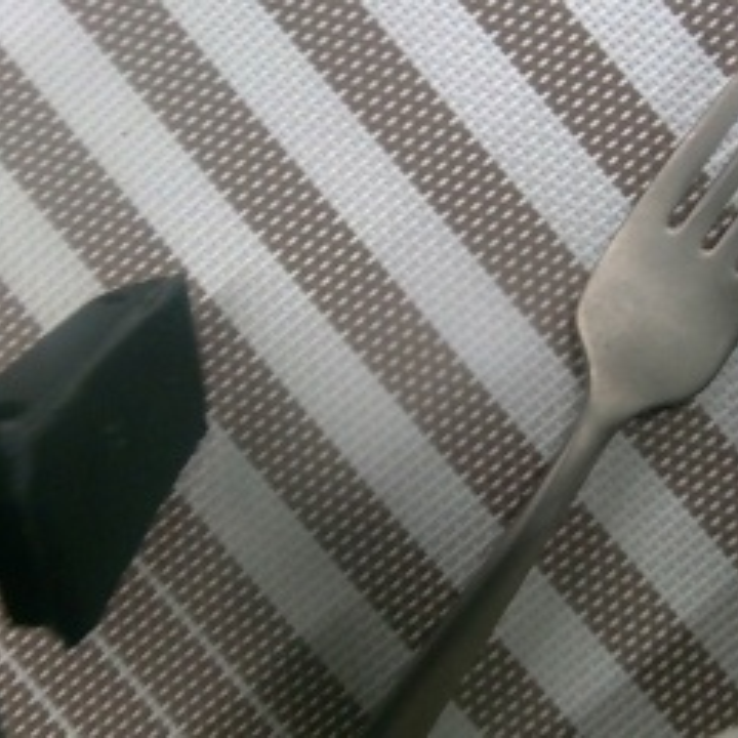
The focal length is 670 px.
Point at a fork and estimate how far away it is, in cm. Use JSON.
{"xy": [674, 293], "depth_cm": 9.5}
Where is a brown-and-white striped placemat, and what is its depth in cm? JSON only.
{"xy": [382, 158], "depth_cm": 9.7}
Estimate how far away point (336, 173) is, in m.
0.097
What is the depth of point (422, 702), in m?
0.098
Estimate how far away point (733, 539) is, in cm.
9.8
